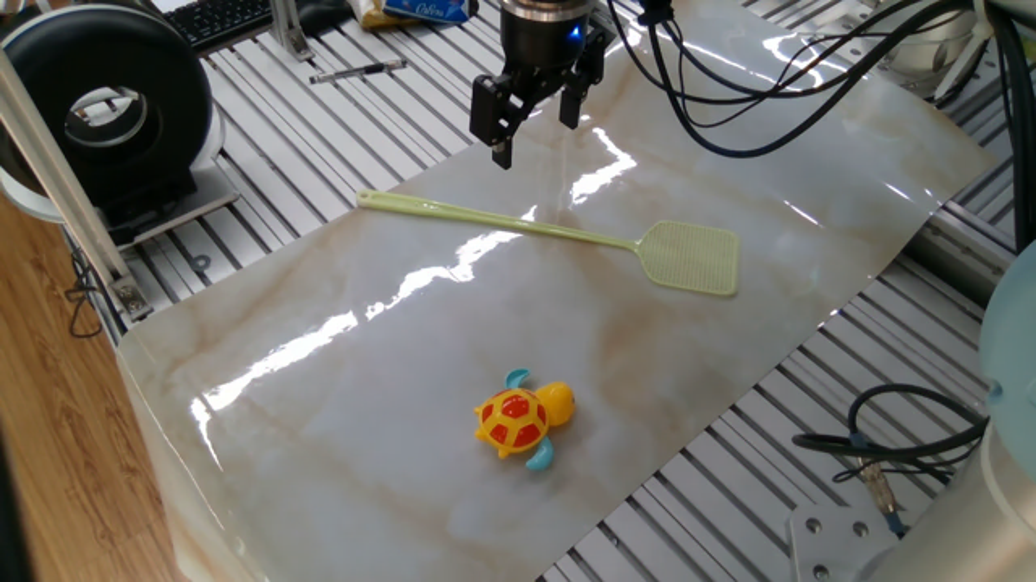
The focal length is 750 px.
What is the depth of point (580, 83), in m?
0.705
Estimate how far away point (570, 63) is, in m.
0.685
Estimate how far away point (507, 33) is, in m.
0.628
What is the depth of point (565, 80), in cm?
68.1
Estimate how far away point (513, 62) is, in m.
0.640
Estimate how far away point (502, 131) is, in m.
0.680
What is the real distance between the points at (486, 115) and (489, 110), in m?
0.008
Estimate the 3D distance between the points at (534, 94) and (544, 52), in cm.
5.1
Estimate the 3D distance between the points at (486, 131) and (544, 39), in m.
0.096
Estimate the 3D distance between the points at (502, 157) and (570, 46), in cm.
13.0
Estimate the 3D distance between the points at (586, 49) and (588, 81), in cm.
3.9
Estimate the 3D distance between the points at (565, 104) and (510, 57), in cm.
12.1
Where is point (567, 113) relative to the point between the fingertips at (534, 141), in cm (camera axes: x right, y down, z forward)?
3.3, -2.9, 0.9
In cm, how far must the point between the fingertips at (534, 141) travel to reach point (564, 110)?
4.5
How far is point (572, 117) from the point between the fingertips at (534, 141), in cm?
4.6
